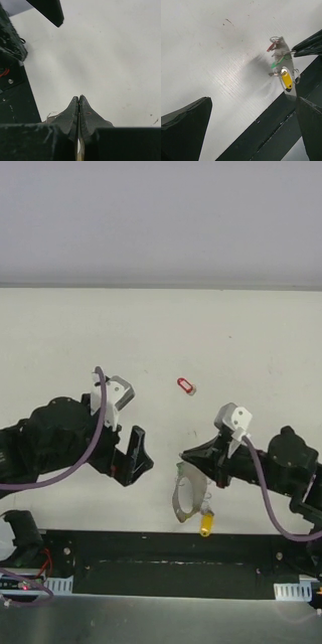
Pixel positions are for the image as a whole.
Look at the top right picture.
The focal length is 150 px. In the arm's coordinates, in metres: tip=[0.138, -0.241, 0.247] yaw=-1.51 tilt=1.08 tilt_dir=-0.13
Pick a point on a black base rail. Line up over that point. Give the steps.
Black base rail: pixel (271, 127)
Spot straight below the gripper: (223, 103)
Gap right in the image ≈ 0.126 m
Gap up in the image ≈ -0.061 m
Image right, in the arm's axes = (cos(yaw), sin(yaw)) = (cos(-1.51), sin(-1.51)) = (0.061, -0.998)
Image up, in the arm's axes = (-sin(yaw), cos(yaw)) = (0.998, 0.061)
Move = gap right × image right + gap up × image up = 0.126 × (0.061, -0.998) + (-0.061) × (0.998, 0.061) = (-0.053, -0.129) m
Target = tip + move = (0.138, -0.241) + (-0.053, -0.129) = (0.085, -0.370) m
Length of the move = √((-0.053)² + (-0.129)²) = 0.139 m
Already lined up (within 0.02 m)? 0.139 ≥ 0.02, so no
